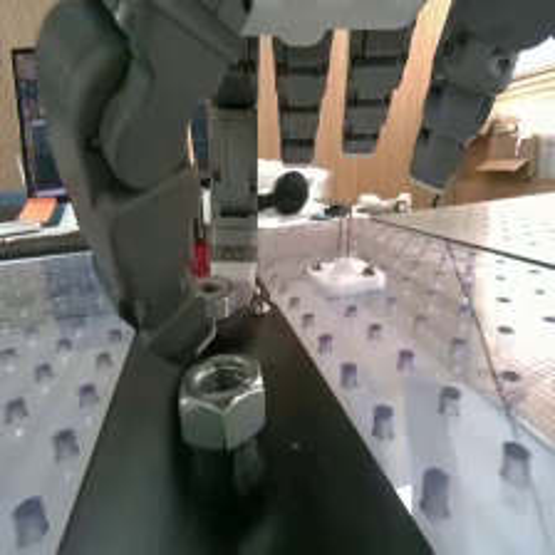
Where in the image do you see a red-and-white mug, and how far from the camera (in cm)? not visible
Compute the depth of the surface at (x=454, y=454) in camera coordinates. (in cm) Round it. 9
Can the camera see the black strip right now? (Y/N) Y
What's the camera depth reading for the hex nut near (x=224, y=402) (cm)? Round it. 7
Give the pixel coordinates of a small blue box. not in the image
